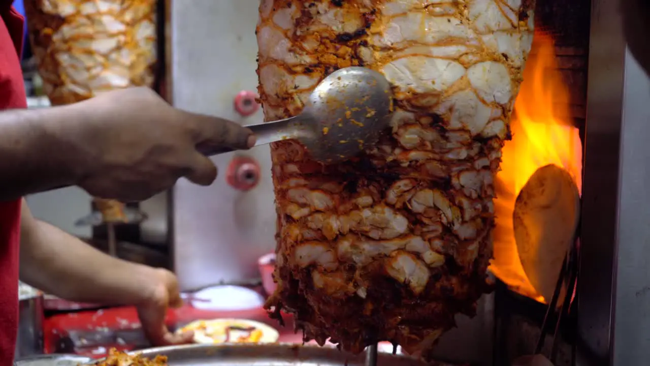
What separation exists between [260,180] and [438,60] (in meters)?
1.49

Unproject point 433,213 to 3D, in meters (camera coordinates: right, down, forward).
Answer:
(0.14, 0.04, 0.81)

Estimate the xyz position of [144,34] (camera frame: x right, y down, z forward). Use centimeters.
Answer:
(-58, -48, 204)

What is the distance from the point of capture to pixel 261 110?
2127 mm

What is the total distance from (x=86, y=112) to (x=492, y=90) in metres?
0.49

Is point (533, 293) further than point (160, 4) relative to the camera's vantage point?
No

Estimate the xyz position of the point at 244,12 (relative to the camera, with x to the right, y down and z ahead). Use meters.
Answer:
(-0.27, -0.58, 2.14)

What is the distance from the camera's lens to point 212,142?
63 cm

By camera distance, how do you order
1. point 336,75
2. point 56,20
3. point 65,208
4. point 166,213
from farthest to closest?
point 65,208 > point 166,213 > point 56,20 > point 336,75

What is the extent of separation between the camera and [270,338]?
5.59 feet

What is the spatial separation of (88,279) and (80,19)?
0.87 metres

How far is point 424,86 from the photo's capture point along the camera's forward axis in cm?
78

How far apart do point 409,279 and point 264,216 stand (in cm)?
148

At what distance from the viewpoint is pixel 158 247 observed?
2.51 metres

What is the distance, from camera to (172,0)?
2010 millimetres

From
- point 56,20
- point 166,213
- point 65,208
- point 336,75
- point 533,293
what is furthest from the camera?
point 65,208

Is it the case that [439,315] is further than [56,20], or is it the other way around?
[56,20]

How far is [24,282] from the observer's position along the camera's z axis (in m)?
1.40

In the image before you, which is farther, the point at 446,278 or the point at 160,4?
the point at 160,4

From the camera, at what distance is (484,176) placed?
0.84 metres

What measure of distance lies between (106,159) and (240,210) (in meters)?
1.63

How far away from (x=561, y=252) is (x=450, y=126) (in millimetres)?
271

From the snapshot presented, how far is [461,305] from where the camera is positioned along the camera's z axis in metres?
0.87
